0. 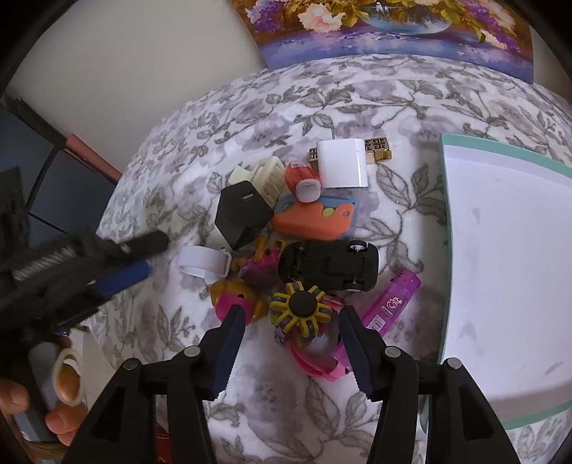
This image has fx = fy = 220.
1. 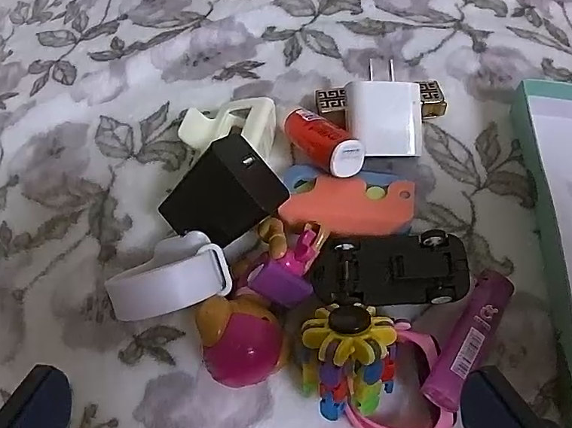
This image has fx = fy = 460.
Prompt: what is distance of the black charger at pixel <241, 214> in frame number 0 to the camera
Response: 6.6 in

